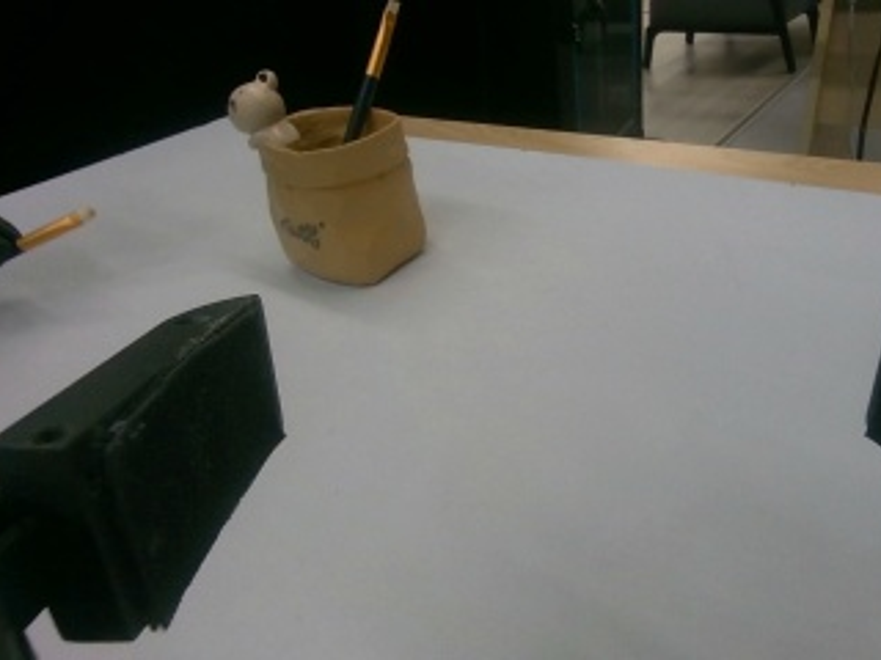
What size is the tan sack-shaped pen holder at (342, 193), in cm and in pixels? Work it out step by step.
Physical size: about 7.8 cm
Edges: (270, 212), (412, 180)
Size in the image = sqrt((412 - 270)^2 + (212 - 180)^2) = 146 px
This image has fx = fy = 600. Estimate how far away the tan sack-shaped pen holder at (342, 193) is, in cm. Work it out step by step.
Depth = focal length * physical size / size in the image = 600 * 7.8 / 146 = 32.1 cm
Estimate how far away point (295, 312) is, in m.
0.314
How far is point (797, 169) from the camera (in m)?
0.431
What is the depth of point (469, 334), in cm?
28.0
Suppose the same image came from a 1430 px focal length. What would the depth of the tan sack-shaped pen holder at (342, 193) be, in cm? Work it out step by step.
Depth = focal length * physical size / size in the image = 1430 * 7.8 / 146 = 76.4 cm
